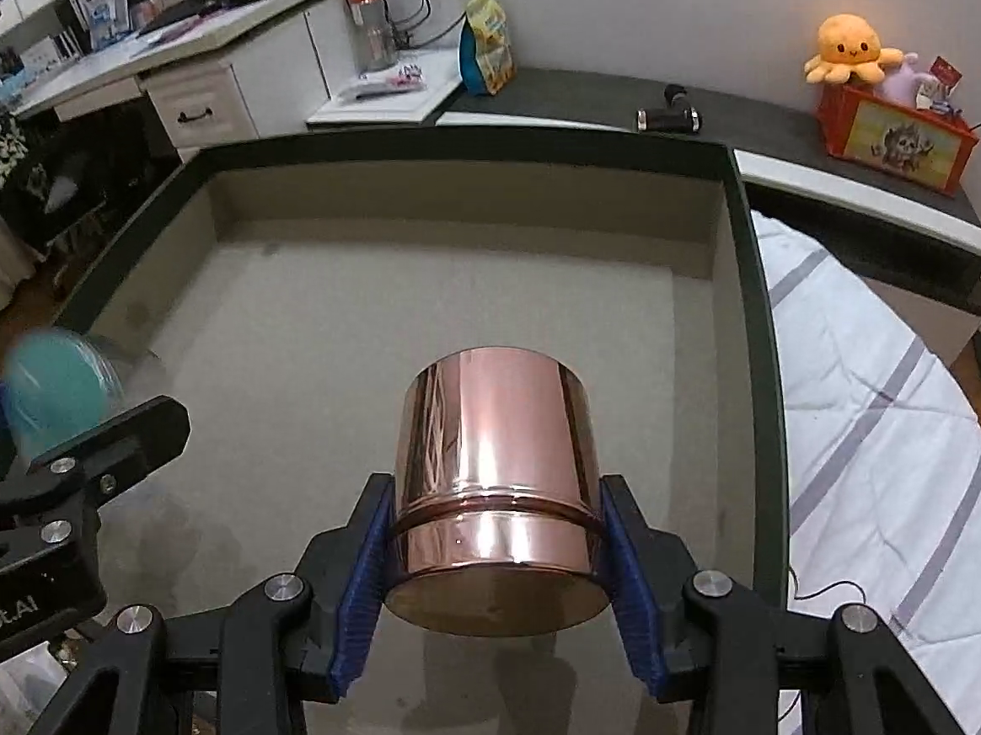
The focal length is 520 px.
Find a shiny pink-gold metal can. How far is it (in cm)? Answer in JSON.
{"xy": [495, 536], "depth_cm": 8.6}
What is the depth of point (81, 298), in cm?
18.7
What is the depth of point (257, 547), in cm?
16.1
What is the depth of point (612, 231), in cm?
22.9
